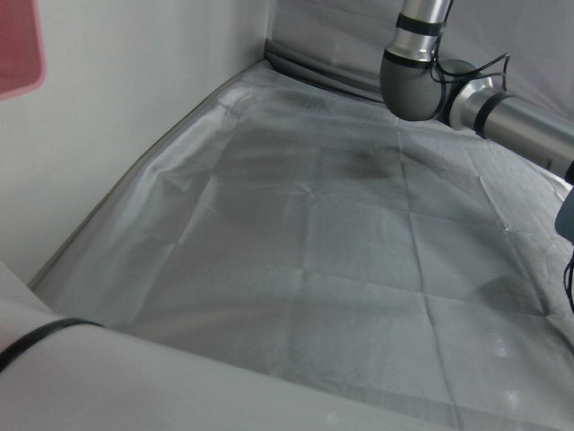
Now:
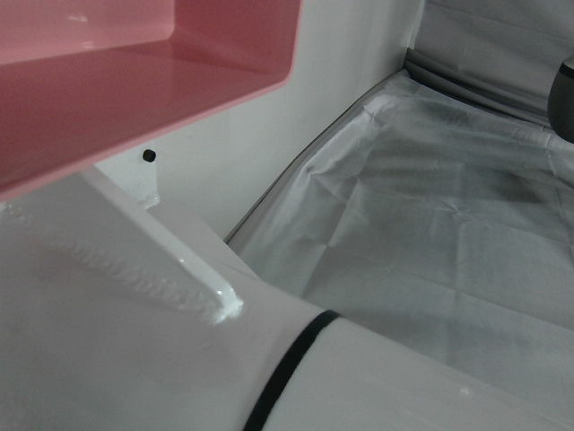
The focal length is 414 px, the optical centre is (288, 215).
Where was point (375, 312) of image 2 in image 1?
[222, 304]
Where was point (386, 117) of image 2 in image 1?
[243, 108]
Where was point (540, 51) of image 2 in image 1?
[383, 37]
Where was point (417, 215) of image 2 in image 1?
[270, 202]
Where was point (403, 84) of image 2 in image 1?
[262, 75]
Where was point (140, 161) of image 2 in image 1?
out of view
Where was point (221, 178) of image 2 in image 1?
[35, 188]
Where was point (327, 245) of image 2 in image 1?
[176, 243]
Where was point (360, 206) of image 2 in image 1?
[212, 200]
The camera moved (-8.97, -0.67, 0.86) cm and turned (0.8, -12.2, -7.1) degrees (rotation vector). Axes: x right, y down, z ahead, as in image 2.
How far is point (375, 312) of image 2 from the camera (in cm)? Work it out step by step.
In image 1: (222, 304)
Lens distortion: small
Corrected for the turn = (222, 304) rotated by (-0.8, 12.2, 7.1) degrees = (300, 305)
Shift in x = 300 - 375 = -75 px
Pixels from centre = 300 - 288 = 12 px
Depth = (focal length · move right - pixels from centre · move ahead) / shift = (414 · (-8.97) - 12 · 0.86) / (-75) = (-3713.58 - 10.32) / (-75) = -3723.9 / (-75) = 49.7 cm
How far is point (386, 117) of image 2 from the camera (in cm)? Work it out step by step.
In image 1: (243, 108)
Lens distortion: small
Corrected for the turn = (243, 108) rotated by (-0.8, 12.2, 7.1) degrees = (345, 115)
Shift in x = 345 - 386 = -41 px
Pixels from centre = 345 - 288 = 57 px
Depth = (focal length · move right - pixels from centre · move ahead) / shift = (414 · (-8.97) - 57 · 0.86) / (-41) = (-3713.58 - 49.02) / (-41) = -3762.6 / (-41) = 91.8 cm
